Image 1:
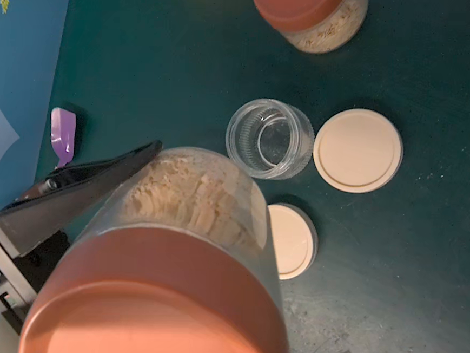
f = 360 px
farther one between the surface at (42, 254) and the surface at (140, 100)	The surface at (140, 100).
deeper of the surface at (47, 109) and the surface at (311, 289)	The surface at (47, 109).
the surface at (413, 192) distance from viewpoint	15.6 in.
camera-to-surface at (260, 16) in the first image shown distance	18.4 in.
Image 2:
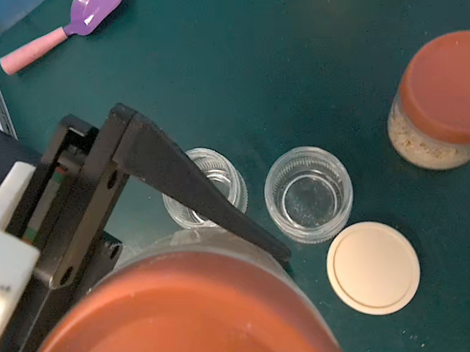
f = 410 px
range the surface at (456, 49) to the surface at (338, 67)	5.8 in.
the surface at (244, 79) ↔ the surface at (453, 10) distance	8.9 in.
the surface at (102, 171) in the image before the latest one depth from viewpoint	6.4 in.
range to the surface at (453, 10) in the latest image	18.2 in.
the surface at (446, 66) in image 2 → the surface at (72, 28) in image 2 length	18.3 in.
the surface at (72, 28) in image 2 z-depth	21.8 in.
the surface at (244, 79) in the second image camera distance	19.4 in.
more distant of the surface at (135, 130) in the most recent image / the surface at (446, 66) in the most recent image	The surface at (446, 66) in the most recent image.
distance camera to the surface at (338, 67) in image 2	18.6 in.
